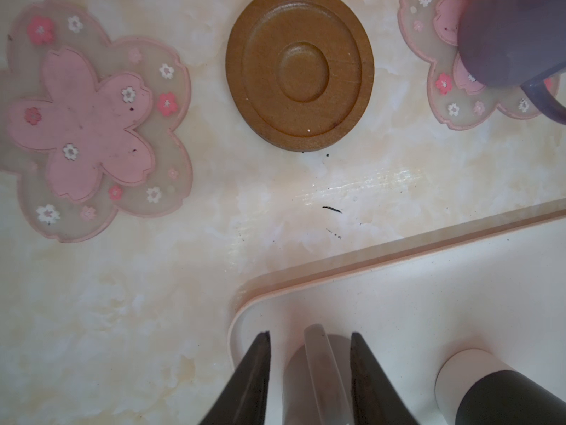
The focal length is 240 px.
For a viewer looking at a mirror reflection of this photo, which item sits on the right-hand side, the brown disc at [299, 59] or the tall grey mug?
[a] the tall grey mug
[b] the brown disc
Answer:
b
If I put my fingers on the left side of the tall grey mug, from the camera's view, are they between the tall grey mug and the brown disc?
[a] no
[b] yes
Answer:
b
